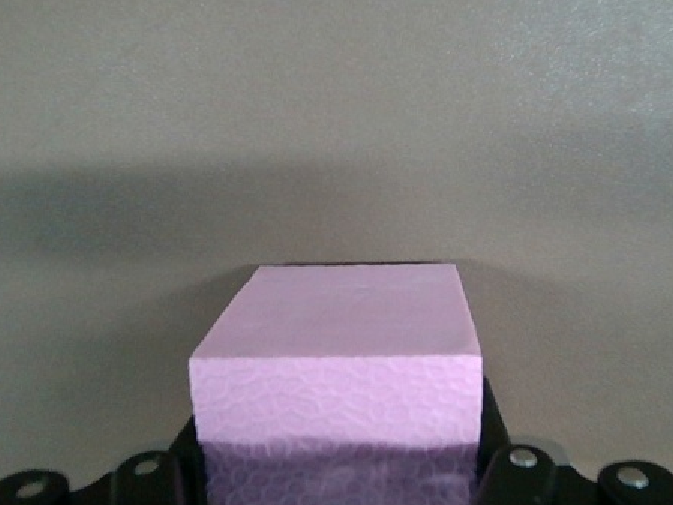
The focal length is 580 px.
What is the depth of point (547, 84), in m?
0.178
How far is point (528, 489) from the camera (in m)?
0.102
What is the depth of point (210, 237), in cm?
18.6
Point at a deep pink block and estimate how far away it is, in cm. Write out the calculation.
Location: (337, 373)
Edges: (194, 404), (480, 404)
Apparent size = 480 − 194 = 286 px
Physical size ≈ 5.9 cm
Distance = focal length × physical size / apparent size = 580 × 5.9 / 286 = 12.0 cm
